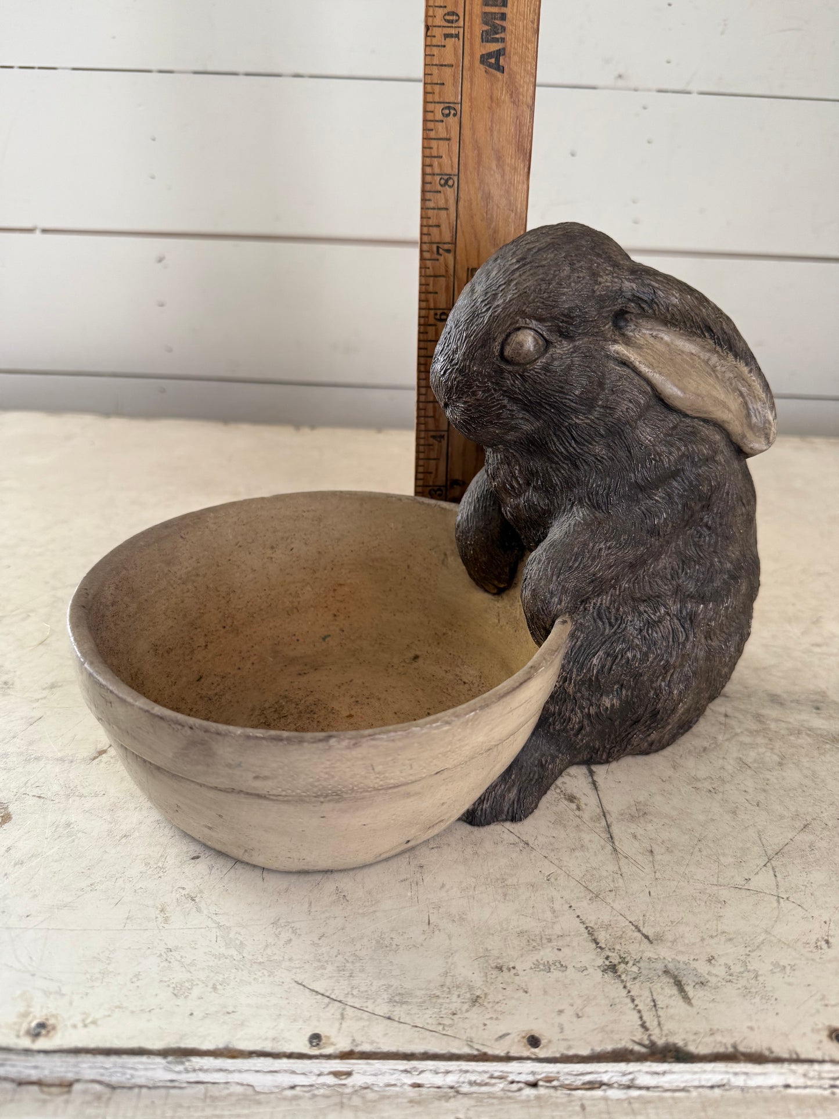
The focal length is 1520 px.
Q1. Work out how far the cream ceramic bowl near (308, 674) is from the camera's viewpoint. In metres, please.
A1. about 0.556 m

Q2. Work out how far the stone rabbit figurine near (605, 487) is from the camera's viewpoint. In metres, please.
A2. about 0.464 m

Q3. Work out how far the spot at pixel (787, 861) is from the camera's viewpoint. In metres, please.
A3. about 0.473 m

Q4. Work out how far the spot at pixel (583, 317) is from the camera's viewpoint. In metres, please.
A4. about 0.449 m

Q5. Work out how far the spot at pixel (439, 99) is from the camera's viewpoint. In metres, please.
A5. about 0.540 m

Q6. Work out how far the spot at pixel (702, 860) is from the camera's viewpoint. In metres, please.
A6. about 0.473 m

